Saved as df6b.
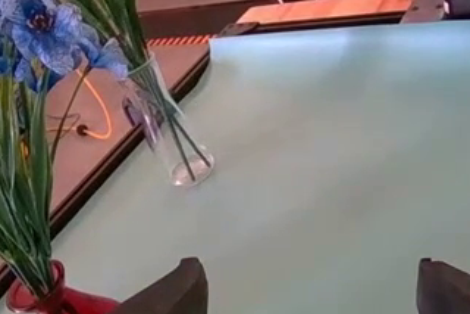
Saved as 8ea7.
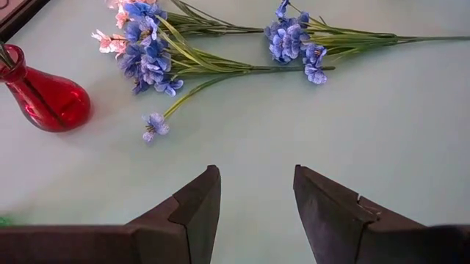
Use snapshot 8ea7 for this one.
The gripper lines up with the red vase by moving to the left.
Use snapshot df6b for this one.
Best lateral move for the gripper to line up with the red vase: left.
